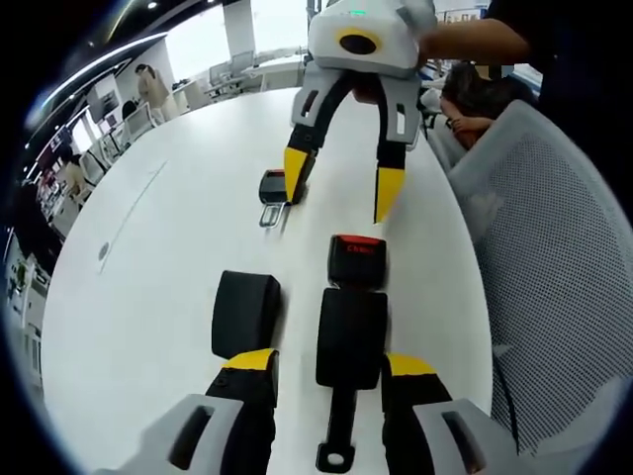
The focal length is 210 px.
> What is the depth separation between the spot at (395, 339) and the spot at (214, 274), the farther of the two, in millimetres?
38
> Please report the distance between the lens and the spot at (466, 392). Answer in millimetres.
128
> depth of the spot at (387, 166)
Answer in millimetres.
153
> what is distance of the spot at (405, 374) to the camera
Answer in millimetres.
77
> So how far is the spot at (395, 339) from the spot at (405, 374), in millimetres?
92
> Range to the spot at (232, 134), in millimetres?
366
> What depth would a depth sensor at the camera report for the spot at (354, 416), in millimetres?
131
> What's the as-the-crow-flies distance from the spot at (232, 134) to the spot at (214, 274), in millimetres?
334
